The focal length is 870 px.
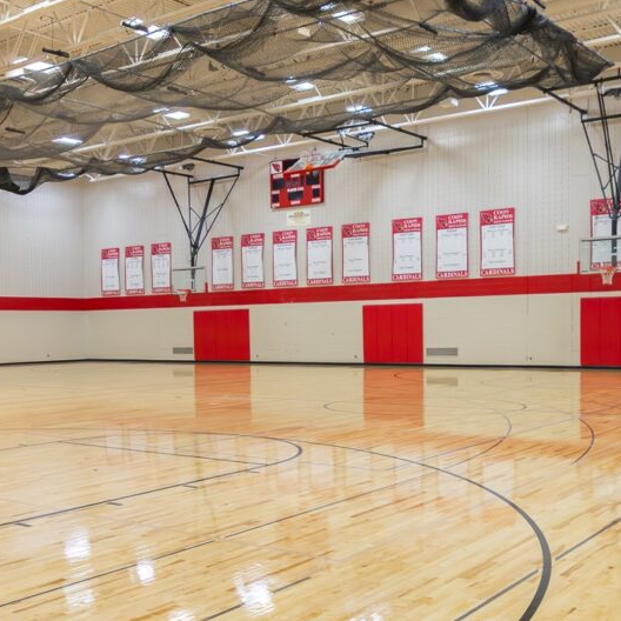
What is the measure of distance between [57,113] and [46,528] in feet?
29.9

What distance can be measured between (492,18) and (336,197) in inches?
516

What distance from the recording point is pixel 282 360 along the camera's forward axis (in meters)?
23.6

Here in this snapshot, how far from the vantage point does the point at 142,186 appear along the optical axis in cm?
2676

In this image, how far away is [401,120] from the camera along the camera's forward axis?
21.4 metres

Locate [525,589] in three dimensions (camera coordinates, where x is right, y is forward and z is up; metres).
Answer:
(0.91, 3.70, -1.19)

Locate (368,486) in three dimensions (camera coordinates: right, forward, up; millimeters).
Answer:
(404, 6061, -1235)

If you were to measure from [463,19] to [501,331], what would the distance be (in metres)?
11.4

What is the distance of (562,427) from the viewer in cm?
934

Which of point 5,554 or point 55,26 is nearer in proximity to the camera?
point 5,554

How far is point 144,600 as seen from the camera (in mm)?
3540

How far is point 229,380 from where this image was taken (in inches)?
701

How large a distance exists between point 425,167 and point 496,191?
6.43ft

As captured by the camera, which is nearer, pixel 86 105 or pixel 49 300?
pixel 86 105

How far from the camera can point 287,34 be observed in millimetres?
10606

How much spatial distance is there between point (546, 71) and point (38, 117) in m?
7.15

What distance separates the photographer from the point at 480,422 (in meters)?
9.87

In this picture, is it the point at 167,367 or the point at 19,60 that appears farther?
the point at 167,367

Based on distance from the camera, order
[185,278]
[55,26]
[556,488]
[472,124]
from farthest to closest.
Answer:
[185,278]
[472,124]
[55,26]
[556,488]

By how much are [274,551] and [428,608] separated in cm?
112

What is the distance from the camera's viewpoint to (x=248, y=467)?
6.91 meters

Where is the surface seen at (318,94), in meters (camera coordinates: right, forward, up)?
(0.09, 14.00, 3.33)

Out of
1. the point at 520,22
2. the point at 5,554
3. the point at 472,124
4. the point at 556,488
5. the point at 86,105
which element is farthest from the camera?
the point at 472,124
